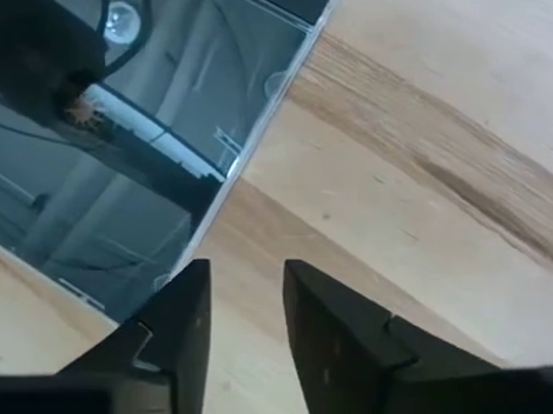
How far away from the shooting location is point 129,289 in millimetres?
173

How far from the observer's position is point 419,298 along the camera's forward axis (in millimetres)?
164

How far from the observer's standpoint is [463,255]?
16.1 centimetres

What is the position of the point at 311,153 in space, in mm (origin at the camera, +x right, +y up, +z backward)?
(12, 19, -161)

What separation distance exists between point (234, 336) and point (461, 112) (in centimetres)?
11.2

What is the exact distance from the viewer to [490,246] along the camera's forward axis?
0.160 m

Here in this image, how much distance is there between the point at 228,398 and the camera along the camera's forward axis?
17.6cm

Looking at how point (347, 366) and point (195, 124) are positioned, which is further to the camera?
point (195, 124)

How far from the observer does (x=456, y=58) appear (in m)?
0.153

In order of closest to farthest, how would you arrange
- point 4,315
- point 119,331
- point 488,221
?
point 119,331, point 488,221, point 4,315

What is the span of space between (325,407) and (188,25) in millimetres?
133

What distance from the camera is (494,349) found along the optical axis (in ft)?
0.540

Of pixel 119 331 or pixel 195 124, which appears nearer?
pixel 119 331

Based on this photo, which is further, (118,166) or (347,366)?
(118,166)

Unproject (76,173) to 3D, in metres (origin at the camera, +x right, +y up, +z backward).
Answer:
(-0.079, 0.013, -0.169)

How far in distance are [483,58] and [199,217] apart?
108 mm

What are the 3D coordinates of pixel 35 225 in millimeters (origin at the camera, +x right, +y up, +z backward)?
(-99, -8, -173)

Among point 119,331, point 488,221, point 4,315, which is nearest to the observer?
point 119,331

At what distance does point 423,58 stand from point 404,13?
0.053 feet

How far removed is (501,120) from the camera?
155 mm

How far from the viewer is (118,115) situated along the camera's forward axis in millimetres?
164

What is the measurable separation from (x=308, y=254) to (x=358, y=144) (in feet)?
0.139

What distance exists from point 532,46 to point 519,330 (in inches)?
3.64
